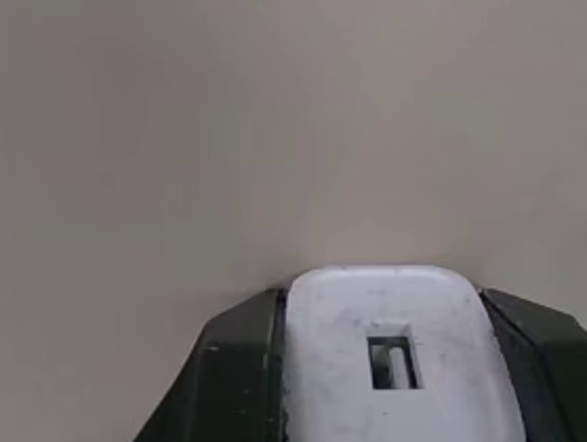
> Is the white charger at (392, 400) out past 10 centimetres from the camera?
no
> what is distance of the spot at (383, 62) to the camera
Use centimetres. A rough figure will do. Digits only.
9
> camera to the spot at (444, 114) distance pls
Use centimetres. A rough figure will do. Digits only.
9
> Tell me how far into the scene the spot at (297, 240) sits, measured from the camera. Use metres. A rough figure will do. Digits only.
0.10
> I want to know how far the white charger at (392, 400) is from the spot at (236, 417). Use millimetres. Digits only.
17
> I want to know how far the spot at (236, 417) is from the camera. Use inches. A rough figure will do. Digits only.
3
